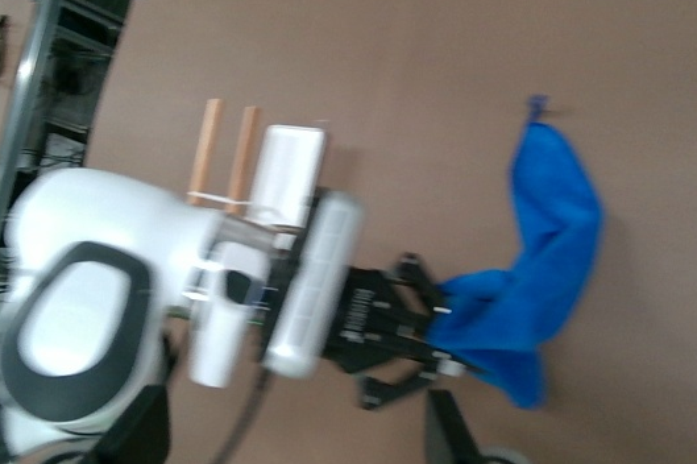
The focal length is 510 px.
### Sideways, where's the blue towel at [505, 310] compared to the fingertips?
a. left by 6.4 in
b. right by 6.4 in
b

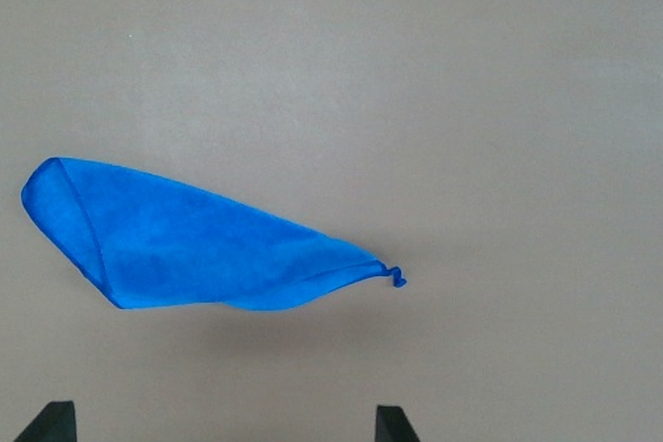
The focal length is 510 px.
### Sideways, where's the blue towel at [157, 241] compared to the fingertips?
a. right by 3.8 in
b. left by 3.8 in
b

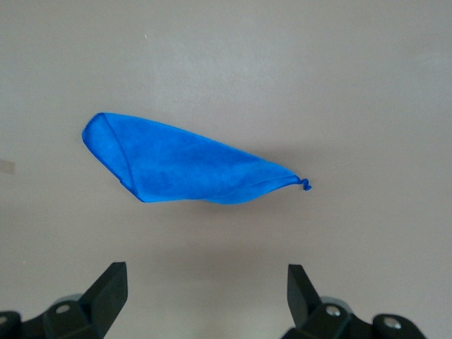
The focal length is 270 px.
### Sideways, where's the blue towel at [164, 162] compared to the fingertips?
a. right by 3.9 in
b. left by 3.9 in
b

